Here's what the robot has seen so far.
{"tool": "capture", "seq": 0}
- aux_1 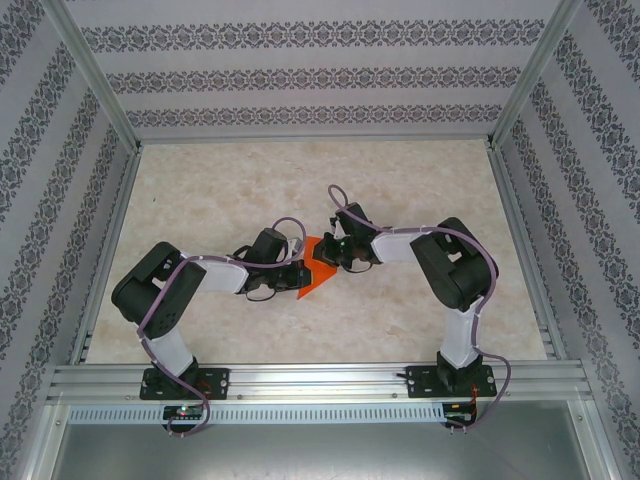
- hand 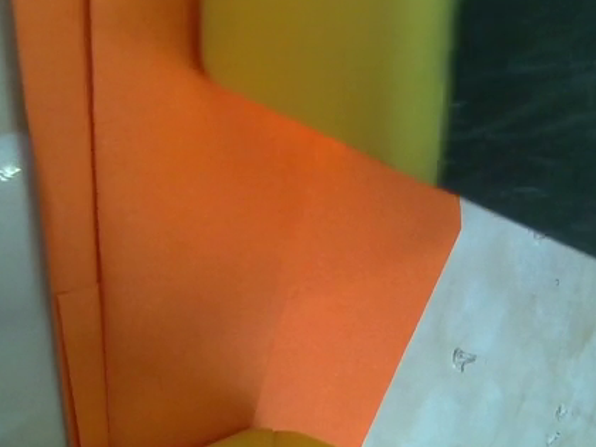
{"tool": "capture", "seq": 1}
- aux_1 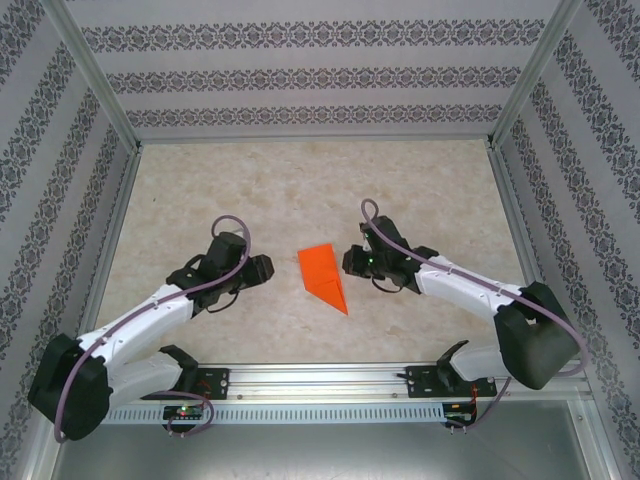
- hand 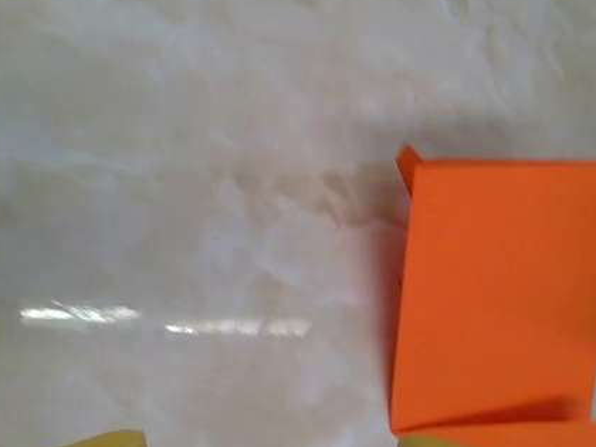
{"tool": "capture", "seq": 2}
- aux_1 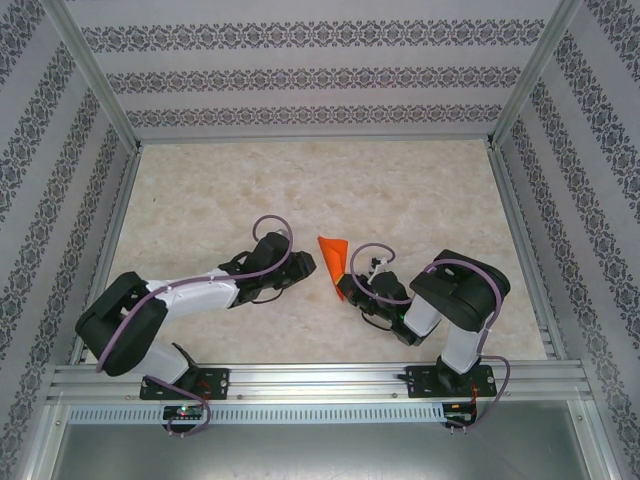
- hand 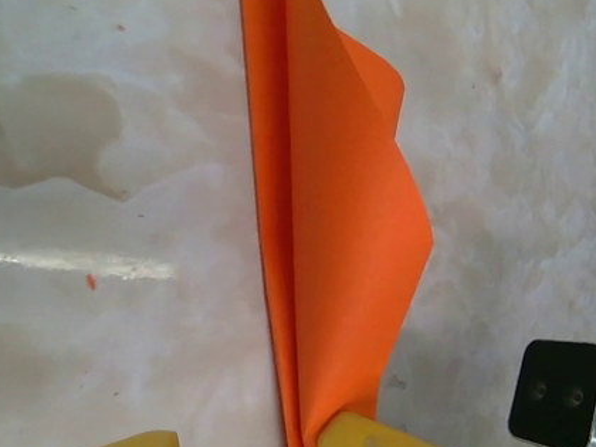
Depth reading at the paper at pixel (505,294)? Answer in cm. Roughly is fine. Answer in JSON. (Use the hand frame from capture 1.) {"result_cm": 21}
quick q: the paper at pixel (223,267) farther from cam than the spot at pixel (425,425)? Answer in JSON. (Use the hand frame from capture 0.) {"result": false}
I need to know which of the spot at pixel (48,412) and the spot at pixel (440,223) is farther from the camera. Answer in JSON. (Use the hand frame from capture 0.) {"result": "spot at pixel (440,223)"}
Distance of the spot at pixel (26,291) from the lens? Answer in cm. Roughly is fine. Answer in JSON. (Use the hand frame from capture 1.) {"result_cm": 15}
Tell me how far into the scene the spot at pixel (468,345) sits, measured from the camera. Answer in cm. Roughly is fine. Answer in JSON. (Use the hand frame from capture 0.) {"result_cm": 15}
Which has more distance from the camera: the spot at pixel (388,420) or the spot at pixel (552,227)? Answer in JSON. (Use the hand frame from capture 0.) {"result": "spot at pixel (388,420)"}
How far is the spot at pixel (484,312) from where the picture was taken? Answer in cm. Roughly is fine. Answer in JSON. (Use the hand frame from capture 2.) {"result_cm": 28}
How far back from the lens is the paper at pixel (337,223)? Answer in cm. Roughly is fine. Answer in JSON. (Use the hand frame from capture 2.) {"result_cm": 16}
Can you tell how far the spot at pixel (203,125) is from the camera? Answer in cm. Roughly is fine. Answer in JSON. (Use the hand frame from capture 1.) {"result_cm": 19}
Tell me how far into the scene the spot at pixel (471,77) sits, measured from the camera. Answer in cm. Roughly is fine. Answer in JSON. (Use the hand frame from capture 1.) {"result_cm": 26}
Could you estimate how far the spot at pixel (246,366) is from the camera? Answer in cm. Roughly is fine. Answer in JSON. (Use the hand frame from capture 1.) {"result_cm": 19}
